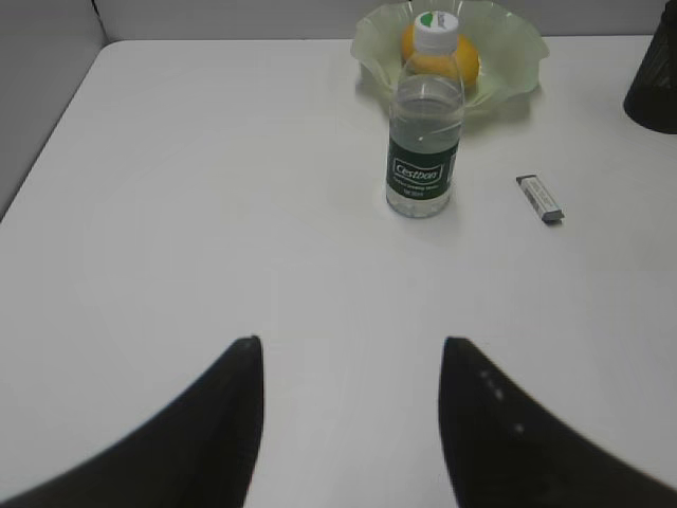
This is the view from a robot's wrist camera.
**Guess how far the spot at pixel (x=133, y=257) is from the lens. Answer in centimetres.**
44.5 cm.

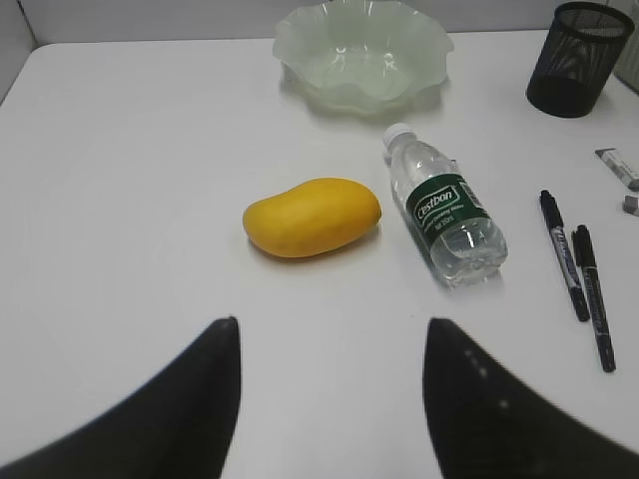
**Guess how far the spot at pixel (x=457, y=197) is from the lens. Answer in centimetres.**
40.7 cm.

